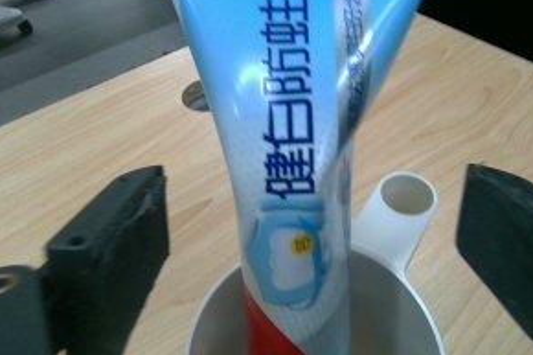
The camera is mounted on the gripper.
If a gripper meant to grasp the rightmost of the white handle or the soft blue toothpaste tube in the image slipped onto the other one, which did it end up grasping? Answer: the soft blue toothpaste tube
A caption banner slides in from one edge of the photo. From which edge, bottom or top, must it come to cover the cup before the white handle? Answer: bottom
If one person said the white handle is left of the soft blue toothpaste tube and another said the soft blue toothpaste tube is left of the white handle, which claim would be wrong, the first claim or the second claim? Answer: the first claim
If y coordinates were measured upward from the bottom edge of the photo, which of the white handle or the cup would have the smaller y? Answer: the cup
Suppose someone pokes the cup so it slides left in the picture; does it go toward the centre or away from the centre of the frame? Answer: toward the centre
To push the cup aside, should the gripper travel along the left or right part of the frame? Answer: right
